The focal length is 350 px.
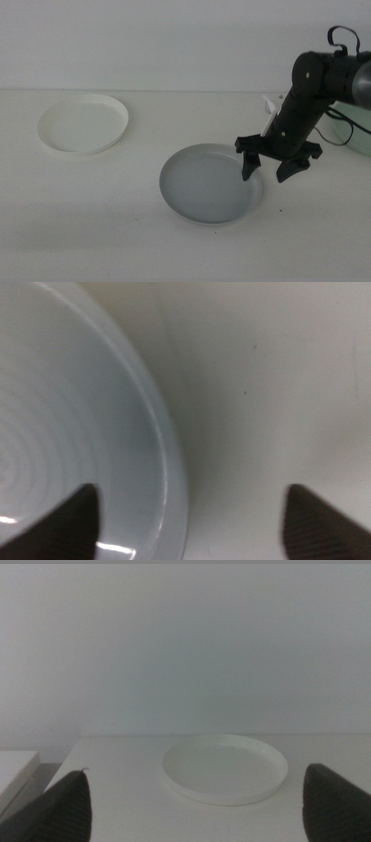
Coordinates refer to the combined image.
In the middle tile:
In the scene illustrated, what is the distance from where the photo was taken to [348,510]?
137mm

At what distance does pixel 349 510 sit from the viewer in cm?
13.7

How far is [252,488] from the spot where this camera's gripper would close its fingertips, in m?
0.03

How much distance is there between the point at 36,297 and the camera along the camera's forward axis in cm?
12.5

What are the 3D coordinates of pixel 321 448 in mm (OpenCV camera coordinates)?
(49, 10, 131)

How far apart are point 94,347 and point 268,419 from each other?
7.0cm

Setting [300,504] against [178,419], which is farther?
[178,419]

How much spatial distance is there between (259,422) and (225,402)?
0.048ft

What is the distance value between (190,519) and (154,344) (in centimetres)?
7.4

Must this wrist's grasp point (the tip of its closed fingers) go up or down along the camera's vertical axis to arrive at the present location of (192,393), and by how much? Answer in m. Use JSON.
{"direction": "up", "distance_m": 0.042}

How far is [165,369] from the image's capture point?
0.13 m

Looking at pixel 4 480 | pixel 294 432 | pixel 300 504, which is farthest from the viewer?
pixel 4 480

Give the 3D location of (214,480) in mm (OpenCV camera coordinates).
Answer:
(12, 24, 141)

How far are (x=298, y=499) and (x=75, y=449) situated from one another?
8.9 centimetres

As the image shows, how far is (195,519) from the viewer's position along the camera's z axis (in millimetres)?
148

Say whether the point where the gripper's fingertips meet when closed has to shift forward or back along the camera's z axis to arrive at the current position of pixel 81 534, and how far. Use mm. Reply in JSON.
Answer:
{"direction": "back", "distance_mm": 20}

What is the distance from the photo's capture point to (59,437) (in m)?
0.14

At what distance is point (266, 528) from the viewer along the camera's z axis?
144 mm

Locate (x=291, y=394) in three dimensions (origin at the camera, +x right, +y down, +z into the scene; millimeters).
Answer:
(37, -9, 126)

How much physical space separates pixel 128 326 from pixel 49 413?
4.9 cm

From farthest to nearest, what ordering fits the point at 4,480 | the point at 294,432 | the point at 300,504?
the point at 4,480 → the point at 294,432 → the point at 300,504

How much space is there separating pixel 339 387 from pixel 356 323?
2.1 cm

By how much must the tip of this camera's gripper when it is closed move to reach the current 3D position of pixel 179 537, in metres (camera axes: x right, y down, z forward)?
(-0.004, 0.019, 0.034)

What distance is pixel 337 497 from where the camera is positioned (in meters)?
0.14

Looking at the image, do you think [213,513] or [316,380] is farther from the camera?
[213,513]

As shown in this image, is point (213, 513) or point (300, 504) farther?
point (213, 513)

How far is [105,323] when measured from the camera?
0.417ft
